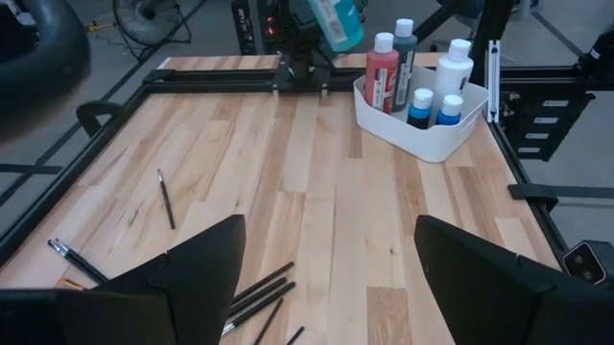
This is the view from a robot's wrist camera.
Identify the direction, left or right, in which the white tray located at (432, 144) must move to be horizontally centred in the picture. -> left
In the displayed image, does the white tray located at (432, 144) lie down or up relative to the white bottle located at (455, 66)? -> down
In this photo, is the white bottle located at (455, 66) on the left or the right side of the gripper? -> right
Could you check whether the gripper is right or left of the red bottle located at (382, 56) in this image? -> left
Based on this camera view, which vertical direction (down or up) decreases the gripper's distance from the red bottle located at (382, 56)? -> up
